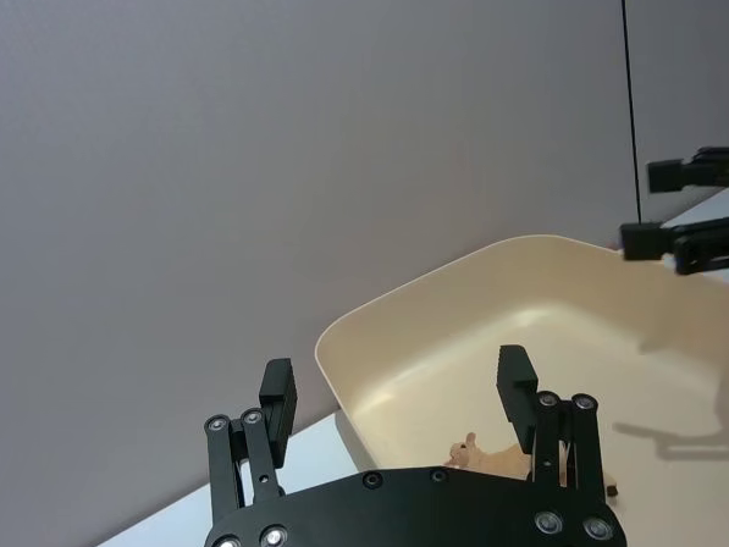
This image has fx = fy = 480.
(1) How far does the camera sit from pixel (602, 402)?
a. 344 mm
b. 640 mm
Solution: a. 344 mm
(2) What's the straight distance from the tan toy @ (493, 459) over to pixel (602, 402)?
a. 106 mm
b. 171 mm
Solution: a. 106 mm
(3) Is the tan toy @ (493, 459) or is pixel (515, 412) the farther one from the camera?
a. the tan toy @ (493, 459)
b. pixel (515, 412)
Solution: a. the tan toy @ (493, 459)
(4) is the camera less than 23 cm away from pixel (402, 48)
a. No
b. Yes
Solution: a. No
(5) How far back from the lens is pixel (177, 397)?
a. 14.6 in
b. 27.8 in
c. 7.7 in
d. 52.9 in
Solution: a. 14.6 in
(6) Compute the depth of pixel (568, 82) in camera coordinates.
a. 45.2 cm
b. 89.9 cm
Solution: a. 45.2 cm
